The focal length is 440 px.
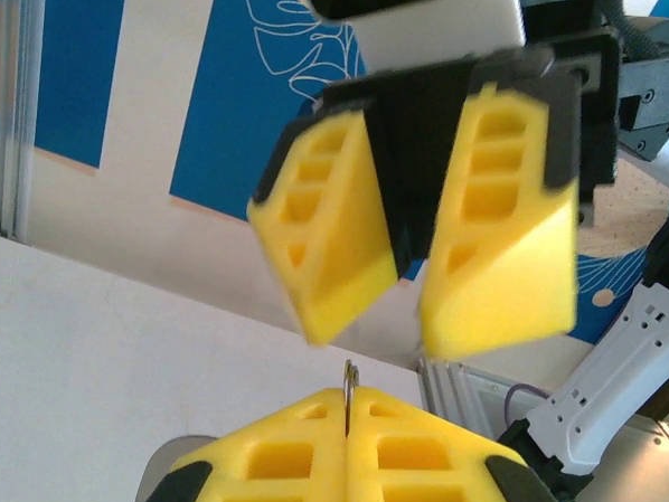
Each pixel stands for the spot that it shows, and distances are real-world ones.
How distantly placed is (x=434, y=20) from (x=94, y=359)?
1.777 feet

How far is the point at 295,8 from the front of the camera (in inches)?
22.67

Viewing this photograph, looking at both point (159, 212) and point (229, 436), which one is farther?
point (159, 212)

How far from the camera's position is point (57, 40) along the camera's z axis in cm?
60.4

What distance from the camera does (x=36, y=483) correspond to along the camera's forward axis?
38.8 cm

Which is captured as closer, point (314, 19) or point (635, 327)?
point (635, 327)

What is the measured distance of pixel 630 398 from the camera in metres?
0.42

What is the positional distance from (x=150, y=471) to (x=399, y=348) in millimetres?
466

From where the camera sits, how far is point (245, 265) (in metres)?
0.73

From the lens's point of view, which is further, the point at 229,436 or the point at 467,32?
the point at 467,32

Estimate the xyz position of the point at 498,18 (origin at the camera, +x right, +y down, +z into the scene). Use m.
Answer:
(0.049, -0.069, 0.129)

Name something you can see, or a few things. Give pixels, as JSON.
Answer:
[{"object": "keyring", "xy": [348, 386]}]

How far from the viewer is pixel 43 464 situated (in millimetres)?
404

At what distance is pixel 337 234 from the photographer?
103mm

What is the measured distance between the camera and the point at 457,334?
7.8 centimetres

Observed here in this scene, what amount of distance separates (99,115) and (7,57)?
124 millimetres

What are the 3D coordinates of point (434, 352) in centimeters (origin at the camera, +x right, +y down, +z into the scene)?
(1.8, 1.8, 7.9)

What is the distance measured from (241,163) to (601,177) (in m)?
0.59
